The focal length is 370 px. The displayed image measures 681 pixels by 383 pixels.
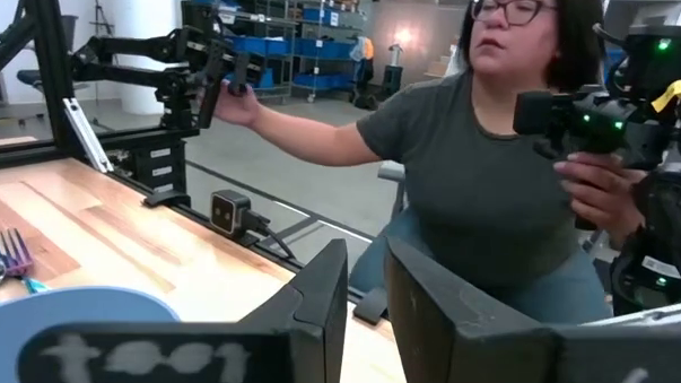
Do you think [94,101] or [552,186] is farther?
[94,101]

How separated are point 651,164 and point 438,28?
166.33 inches

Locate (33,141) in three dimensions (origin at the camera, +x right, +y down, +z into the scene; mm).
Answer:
(-572, -93, 665)

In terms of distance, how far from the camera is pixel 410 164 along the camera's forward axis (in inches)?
25.67

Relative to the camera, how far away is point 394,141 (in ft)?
2.17

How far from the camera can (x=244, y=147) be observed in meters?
3.25

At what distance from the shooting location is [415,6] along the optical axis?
13.343 ft

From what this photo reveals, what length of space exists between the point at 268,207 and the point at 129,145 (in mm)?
1526

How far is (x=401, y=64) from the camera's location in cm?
429.4

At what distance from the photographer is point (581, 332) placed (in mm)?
36

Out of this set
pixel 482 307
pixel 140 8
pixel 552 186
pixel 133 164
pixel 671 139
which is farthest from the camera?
pixel 140 8

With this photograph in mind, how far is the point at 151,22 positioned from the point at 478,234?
3.78 meters

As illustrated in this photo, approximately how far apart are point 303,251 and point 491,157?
140.5 cm

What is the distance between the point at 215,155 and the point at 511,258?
8.963 feet

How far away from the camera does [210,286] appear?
367 mm

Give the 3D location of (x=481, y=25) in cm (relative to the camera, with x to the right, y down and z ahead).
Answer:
(19.8, -23.3, 51.2)

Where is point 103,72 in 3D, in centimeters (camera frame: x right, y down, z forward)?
(-47.2, -23.6, 71.4)

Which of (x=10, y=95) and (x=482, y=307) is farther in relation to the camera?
(x=10, y=95)

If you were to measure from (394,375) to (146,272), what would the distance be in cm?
26.8

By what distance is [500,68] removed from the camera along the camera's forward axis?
513mm

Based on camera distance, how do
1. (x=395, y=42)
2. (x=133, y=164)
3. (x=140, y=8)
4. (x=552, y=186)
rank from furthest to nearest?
(x=395, y=42) → (x=140, y=8) → (x=133, y=164) → (x=552, y=186)

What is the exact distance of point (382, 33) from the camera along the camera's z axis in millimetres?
4261
